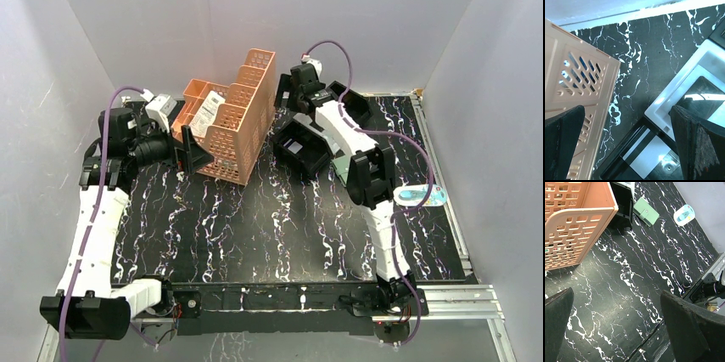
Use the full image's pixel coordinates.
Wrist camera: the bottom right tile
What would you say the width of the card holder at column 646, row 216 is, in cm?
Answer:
about 10.6cm
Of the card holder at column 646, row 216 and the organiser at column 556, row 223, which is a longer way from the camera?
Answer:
the card holder
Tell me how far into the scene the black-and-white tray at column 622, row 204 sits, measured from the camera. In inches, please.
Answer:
about 20.2in
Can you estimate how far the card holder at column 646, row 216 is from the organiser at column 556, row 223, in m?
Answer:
about 0.452m
